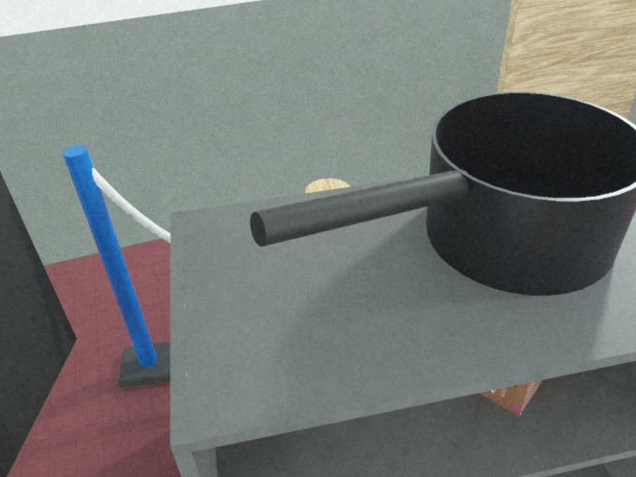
How far back is the spot at x=152, y=372 relative to the spot at x=372, y=461, as seen by the camera in cm? Round it. Spell it out. Answer: twenty-seven centimetres
how much further back is the spot at x=52, y=400 compared to the spot at x=441, y=211
(in cm) Round it. Spell it out. Answer: thirty centimetres
Determine whether the pot @ x=501, y=220 is positioned farther from the camera than the spot at x=137, y=293. Write 1 for yes and 0 for no. Answer: 0
What's the camera's distance to the spot at x=540, y=299 in cm? Round it. Spell it out. Answer: forty-six centimetres
What's the depth to the spot at x=157, y=344 in cm? Round it. Spell it out. Answer: eighty-two centimetres
how far between the pot @ x=501, y=220 and the spot at x=540, y=299
(in cm) Round it. Spell it out. Answer: eight centimetres
Can you measure the spot at x=157, y=344 to the spot at x=52, y=400 in cm? Round it. Spell it out. Answer: fifteen centimetres
